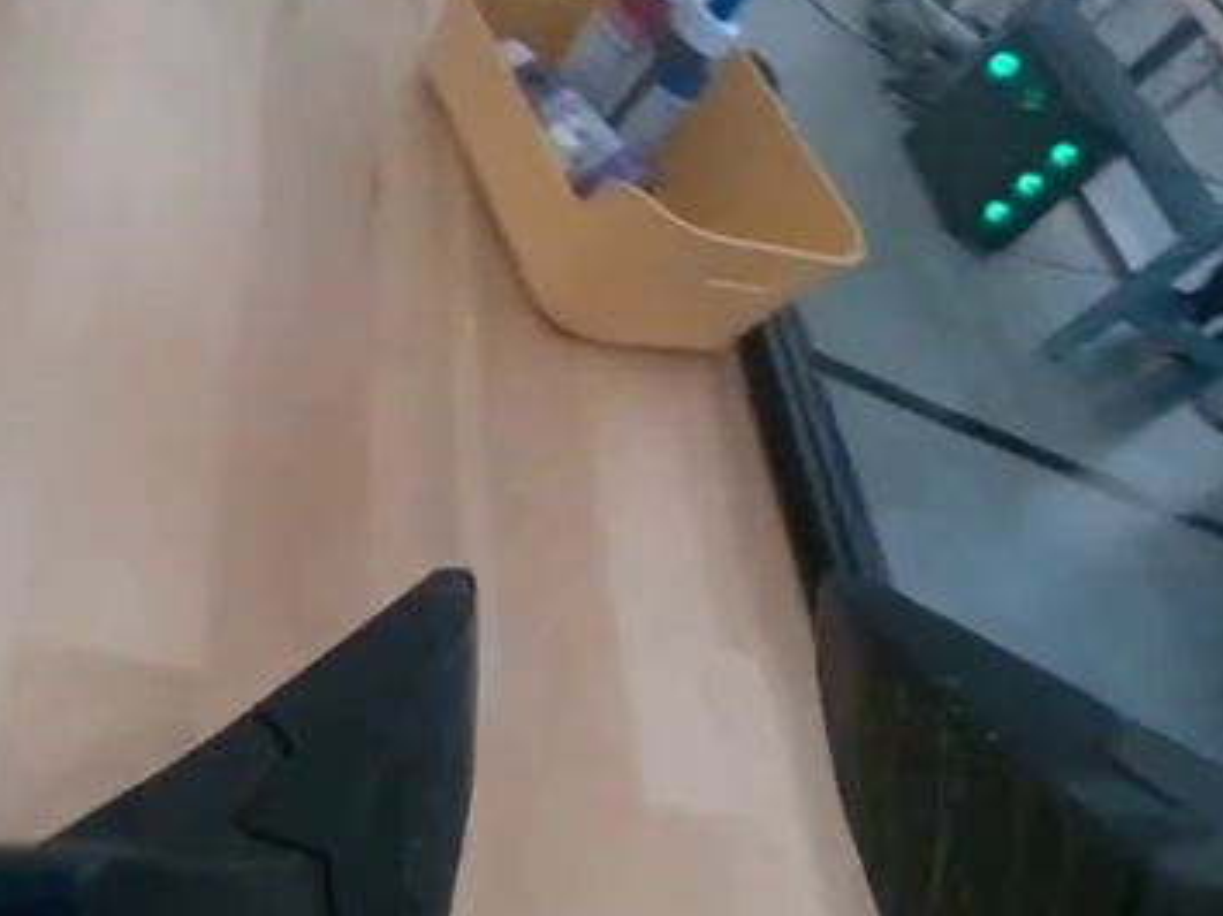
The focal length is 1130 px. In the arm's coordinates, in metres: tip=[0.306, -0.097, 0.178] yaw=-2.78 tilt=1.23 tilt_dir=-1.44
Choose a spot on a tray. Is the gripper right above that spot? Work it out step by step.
Tray: pixel (772, 205)
Where the gripper would land: below the picture
Gap right in the picture ≈ 0.178 m
Gap up in the picture ≈ 0.374 m
Picture right, in the arm's axes = (cos(yaw), sin(yaw)) = (cos(-2.78), sin(-2.78)) = (-0.935, -0.354)
Picture up, in the arm's axes = (-sin(yaw), cos(yaw)) = (0.354, -0.935)
Move = gap right × picture right + gap up × picture up = 0.178 × (-0.935, -0.354) + 0.374 × (0.354, -0.935) = (-0.034, -0.413) m
Target = tip + move = (0.306, -0.097) + (-0.034, -0.413) = (0.272, -0.510) m
Distance to move = √((-0.034)² + (-0.413)²) = 0.414 m
Lined up (within 0.02 m)? 0.414 ≥ 0.02, so no
